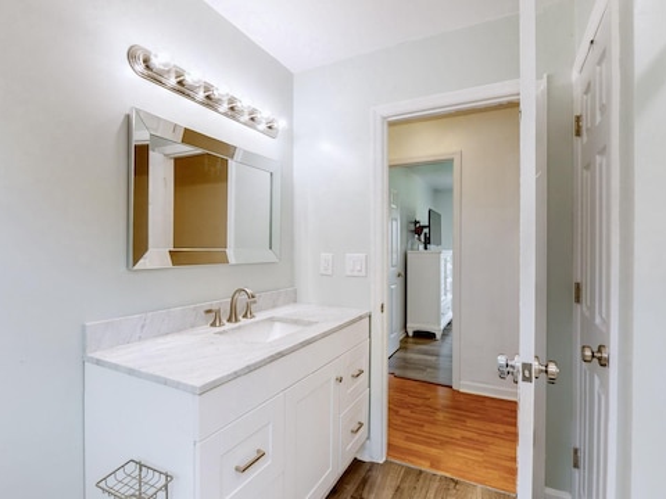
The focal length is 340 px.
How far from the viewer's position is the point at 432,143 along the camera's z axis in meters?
3.17

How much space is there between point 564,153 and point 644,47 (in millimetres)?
864

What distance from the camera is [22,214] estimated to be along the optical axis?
1.05m

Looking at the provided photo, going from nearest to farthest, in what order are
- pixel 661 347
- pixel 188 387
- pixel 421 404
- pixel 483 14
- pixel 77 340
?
pixel 661 347, pixel 188 387, pixel 77 340, pixel 483 14, pixel 421 404

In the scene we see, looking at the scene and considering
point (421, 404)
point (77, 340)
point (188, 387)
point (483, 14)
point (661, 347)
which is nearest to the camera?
point (661, 347)

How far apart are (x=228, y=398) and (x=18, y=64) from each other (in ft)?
3.87

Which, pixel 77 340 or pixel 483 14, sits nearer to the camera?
pixel 77 340

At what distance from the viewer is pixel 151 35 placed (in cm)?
141

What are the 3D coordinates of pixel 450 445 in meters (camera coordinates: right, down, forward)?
(0.73, 1.21, 2.09)

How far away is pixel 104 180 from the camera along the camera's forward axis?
125 centimetres

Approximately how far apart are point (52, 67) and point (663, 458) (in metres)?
1.96

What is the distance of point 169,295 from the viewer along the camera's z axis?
1.47 metres

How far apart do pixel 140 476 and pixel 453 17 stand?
2.26m

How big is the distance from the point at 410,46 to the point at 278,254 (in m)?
1.40

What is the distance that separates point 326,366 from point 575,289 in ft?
3.78

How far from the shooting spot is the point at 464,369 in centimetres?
291

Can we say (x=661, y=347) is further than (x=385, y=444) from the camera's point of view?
No

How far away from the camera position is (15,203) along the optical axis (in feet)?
3.40

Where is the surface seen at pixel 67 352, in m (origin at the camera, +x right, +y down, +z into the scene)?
(-0.86, 0.34, 1.14)

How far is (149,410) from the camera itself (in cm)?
103

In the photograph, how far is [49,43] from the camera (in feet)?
3.64

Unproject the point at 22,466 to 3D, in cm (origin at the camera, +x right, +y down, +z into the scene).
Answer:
(-92, 65, 104)
